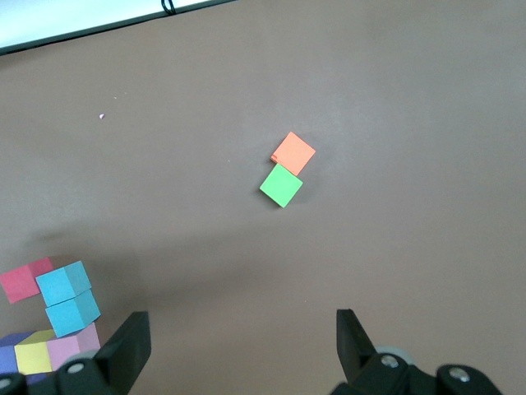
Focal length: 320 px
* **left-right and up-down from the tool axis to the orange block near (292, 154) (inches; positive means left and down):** (-2.6, -3.6)
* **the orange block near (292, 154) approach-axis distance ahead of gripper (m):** 0.432
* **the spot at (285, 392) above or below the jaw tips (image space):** below
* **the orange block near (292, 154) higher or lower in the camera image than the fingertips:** higher
